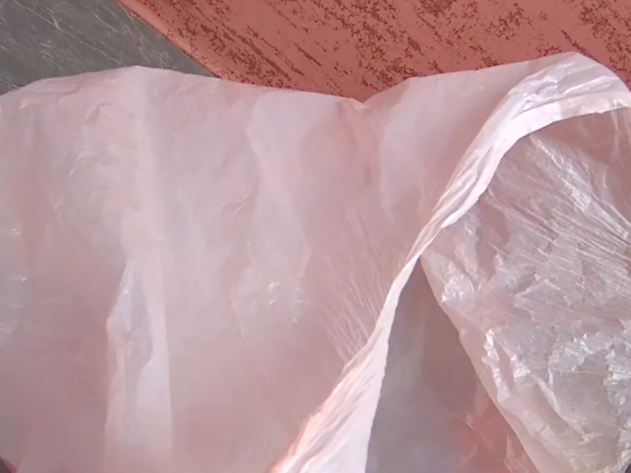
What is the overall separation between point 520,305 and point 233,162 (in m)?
0.125

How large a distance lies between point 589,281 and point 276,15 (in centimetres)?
43.3

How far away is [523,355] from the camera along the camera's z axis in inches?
9.17

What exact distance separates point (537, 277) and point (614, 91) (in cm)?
6.7

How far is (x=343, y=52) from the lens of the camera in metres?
0.596

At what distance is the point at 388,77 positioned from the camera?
0.617 meters

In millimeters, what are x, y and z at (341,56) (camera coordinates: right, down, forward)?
(20, -176, 600)

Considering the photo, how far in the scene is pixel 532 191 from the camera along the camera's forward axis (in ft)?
0.737

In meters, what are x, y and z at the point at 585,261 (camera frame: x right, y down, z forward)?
(0.099, 0.010, 0.228)

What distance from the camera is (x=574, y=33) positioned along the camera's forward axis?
59.7cm

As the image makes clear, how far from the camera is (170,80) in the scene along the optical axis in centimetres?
22.6

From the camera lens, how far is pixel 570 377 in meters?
0.233

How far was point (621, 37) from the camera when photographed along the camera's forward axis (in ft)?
1.980

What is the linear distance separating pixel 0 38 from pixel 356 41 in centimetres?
34.9

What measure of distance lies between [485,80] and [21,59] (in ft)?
1.138

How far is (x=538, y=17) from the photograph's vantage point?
1.918 ft

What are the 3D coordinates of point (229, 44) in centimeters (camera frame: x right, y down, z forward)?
(-9.8, -19.2, 58.3)
